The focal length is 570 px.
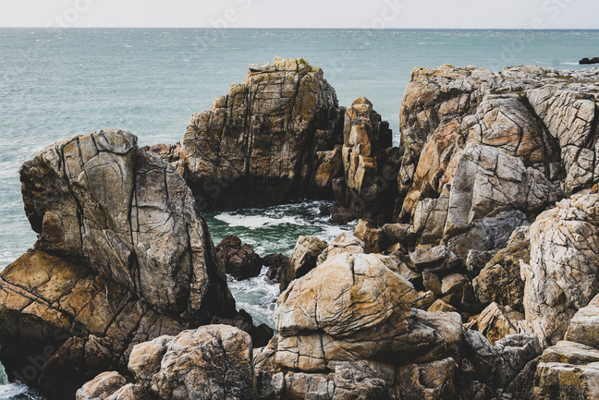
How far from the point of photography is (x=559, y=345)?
1623cm

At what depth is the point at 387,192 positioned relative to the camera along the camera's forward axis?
44.8 m

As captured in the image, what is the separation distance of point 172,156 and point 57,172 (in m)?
27.2

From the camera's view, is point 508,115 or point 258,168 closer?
point 508,115

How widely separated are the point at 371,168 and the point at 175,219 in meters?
22.2

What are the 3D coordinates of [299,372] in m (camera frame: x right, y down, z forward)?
(0.01, 4.72, 15.70)

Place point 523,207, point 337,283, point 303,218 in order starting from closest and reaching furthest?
point 337,283, point 523,207, point 303,218

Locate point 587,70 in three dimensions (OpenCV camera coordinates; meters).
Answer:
(23.96, -10.78, 48.30)

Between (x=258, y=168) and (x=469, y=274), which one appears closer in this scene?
(x=469, y=274)

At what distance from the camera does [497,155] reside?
29874 millimetres

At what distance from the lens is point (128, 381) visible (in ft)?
52.2

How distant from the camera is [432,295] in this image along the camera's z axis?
82.3 feet

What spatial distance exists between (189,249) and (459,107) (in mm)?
24571

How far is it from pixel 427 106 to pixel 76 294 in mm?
28426

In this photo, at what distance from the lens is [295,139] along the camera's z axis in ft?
159

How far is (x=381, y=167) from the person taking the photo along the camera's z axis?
4595 cm

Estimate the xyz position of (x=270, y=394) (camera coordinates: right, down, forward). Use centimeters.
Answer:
(-77, 509, 1500)

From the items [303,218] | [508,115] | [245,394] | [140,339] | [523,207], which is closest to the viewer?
[245,394]

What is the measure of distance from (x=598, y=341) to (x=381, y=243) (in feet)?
57.9

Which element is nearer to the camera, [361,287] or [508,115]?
[361,287]

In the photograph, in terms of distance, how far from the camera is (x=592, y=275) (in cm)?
1934

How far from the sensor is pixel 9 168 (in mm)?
59022

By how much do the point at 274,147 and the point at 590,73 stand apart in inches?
1024
